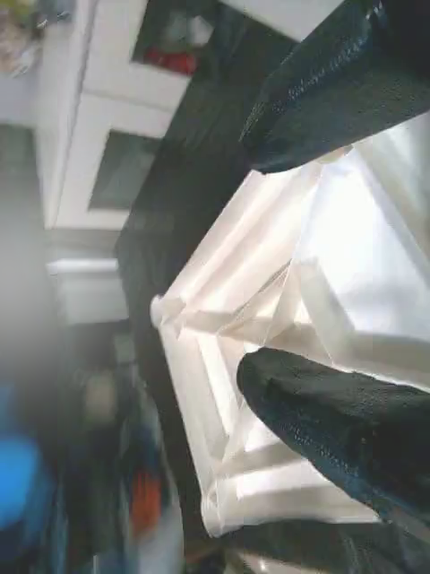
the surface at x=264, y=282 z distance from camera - 43.2cm
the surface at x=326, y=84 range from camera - 6.8cm
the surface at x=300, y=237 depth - 39.4cm
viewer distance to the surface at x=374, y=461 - 5.5cm
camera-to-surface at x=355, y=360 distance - 32.7cm
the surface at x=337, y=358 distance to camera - 32.7cm
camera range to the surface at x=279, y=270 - 41.6cm
